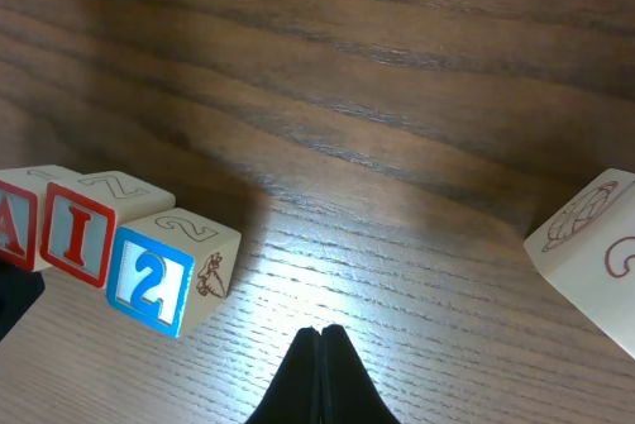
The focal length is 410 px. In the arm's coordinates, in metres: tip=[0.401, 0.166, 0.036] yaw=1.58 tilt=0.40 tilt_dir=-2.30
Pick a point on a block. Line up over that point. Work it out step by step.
Block: pixel (626, 251)
Where the gripper would land: (356, 289)
Gap right in the picture ≈ 0.064 m
Gap up in the picture ≈ 0.027 m
Picture right, in the arm's axes = (cos(yaw), sin(yaw)) = (cos(1.58), sin(1.58)) = (-0.009, 1.000)
Picture up, in the arm's axes = (-sin(yaw), cos(yaw)) = (-1.000, -0.009)
Move = gap right × picture right + gap up × picture up = 0.064 × (-0.009, 1.000) + 0.027 × (-1.000, -0.009) = (-0.028, 0.064) m
Target = tip + move = (0.401, 0.166) + (-0.028, 0.064) = (0.373, 0.230) m
Length of the move = √((-0.028)² + 0.064²) = 0.070 m
Lined up to begin with (within 0.02 m)? 0.070 ≥ 0.02, so no
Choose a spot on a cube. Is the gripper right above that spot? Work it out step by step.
Cube: pixel (173, 247)
Where the gripper would land: (356, 289)
Gap right in the picture ≈ -0.050 m
Gap up in the picture ≈ 0.018 m
Picture right, in the arm's axes = (cos(yaw), sin(yaw)) = (cos(1.58), sin(1.58)) = (-0.009, 1.000)
Picture up, in the arm's axes = (-sin(yaw), cos(yaw)) = (-1.000, -0.009)
Move = gap right × picture right + gap up × picture up = -0.050 × (-0.009, 1.000) + 0.018 × (-1.000, -0.009) = (-0.018, -0.050) m
Target = tip + move = (0.401, 0.166) + (-0.018, -0.050) = (0.383, 0.116) m
Length of the move = √((-0.018)² + (-0.050)²) = 0.053 m
Lined up (within 0.02 m)? 0.053 ≥ 0.02, so no
